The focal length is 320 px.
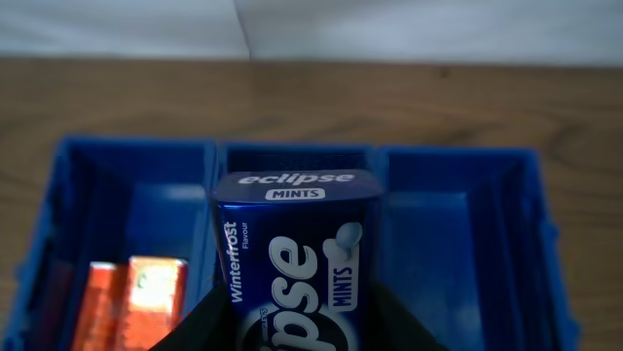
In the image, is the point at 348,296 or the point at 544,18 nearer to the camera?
the point at 348,296

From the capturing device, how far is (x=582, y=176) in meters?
0.284

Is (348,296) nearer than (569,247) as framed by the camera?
Yes

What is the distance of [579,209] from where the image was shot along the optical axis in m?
0.275

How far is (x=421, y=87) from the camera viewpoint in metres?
0.314

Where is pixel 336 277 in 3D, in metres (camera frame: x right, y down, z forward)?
(0.005, 0.020, 0.066)

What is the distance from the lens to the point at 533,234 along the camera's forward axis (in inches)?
7.52

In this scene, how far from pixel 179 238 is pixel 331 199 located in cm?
23.3

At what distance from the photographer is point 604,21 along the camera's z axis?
0.889ft

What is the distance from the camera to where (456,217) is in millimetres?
268

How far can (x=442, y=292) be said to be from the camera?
9.81 inches

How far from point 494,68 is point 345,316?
34.1 centimetres

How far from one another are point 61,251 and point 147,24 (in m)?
0.198

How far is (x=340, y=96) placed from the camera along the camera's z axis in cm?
31.0

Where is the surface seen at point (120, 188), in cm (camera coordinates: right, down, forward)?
(-15.3, 0.8, 25.5)

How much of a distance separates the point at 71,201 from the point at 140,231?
2.71 inches
